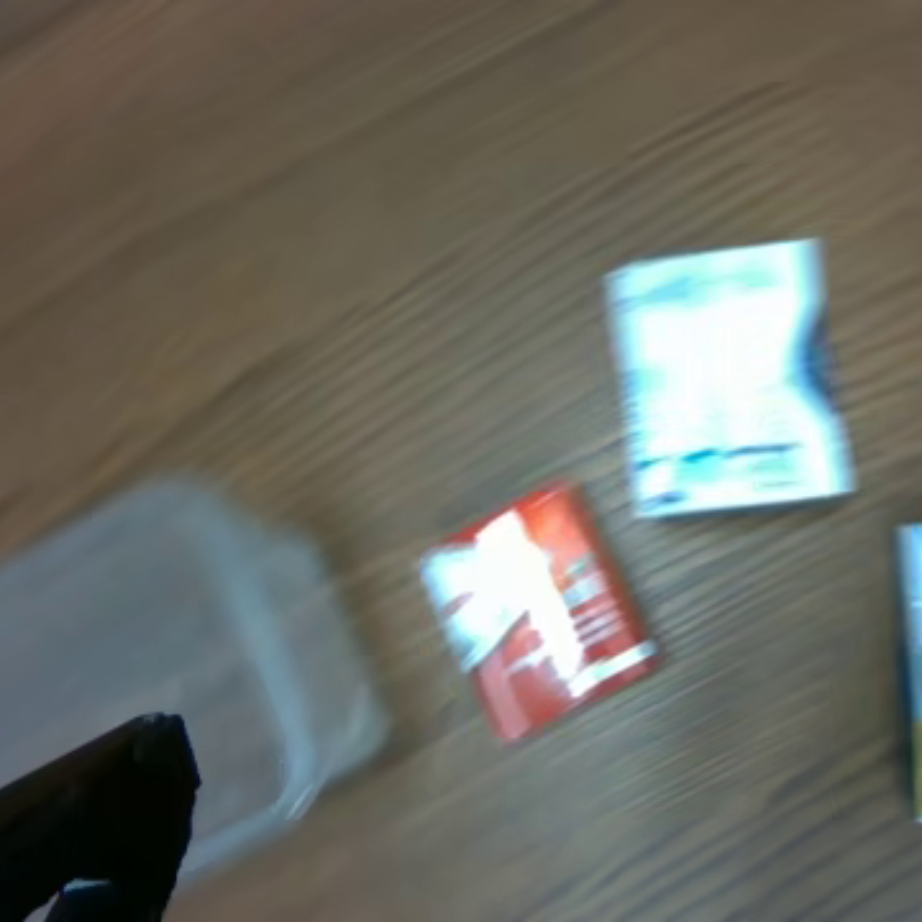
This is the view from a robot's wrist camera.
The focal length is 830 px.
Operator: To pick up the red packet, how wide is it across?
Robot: 2.9in
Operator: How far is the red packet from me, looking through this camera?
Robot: 13.4in
